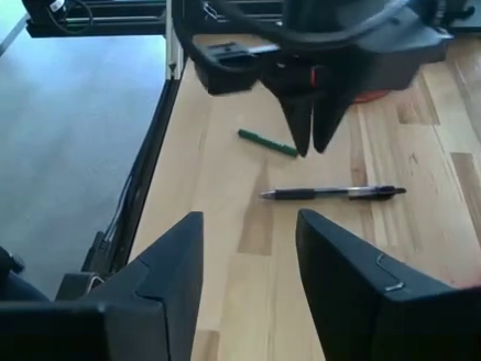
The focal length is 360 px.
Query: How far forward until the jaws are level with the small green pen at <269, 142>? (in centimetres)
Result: Roughly 28.5 centimetres ahead of the tips.
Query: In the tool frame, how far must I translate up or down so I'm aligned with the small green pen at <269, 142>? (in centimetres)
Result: It's 5.9 centimetres down in the gripper's frame.
